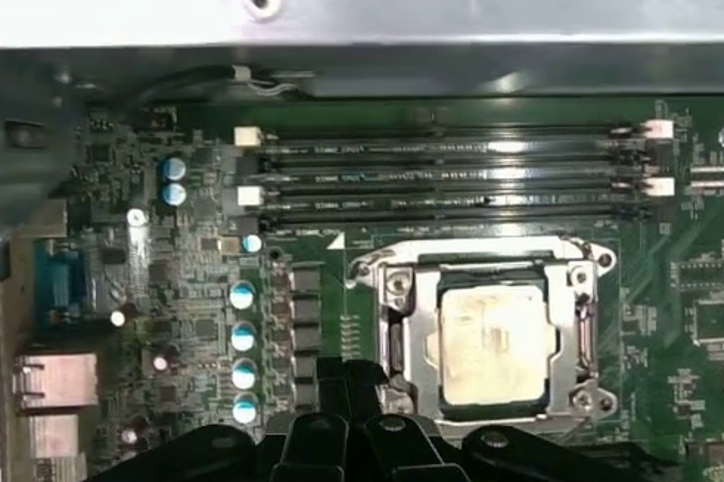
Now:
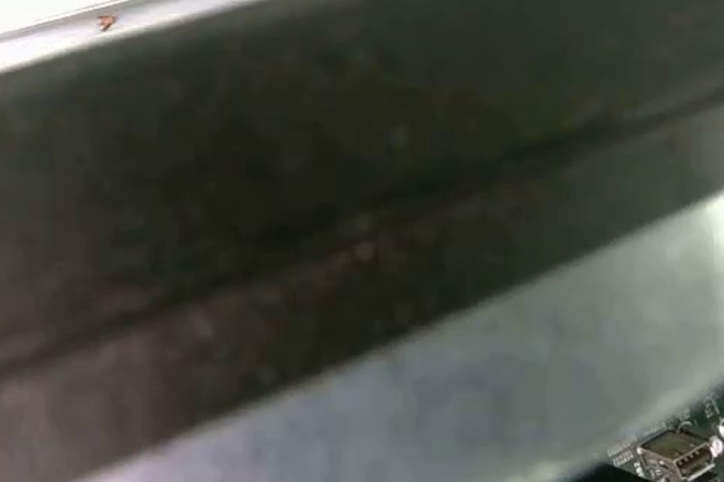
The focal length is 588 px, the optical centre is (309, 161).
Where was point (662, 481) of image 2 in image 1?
out of view
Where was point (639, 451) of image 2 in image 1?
out of view
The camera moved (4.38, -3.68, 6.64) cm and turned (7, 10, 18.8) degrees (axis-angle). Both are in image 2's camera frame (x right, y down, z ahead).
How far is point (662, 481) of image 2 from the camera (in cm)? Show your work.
In image 1: out of view, so can't triangulate
Depth ≈ 18.3 cm
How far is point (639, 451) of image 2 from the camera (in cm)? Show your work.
In image 1: out of view, so can't triangulate
Depth ≈ 18.3 cm
